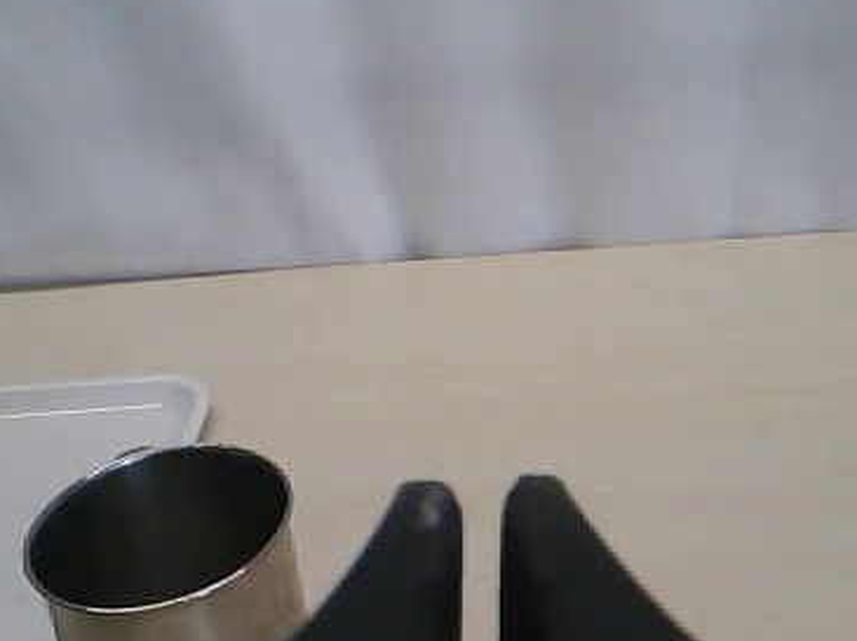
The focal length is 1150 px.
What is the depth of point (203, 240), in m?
0.725
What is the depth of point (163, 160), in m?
0.701
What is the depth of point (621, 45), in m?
0.657
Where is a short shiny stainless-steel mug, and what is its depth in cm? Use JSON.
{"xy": [165, 562], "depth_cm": 40.9}
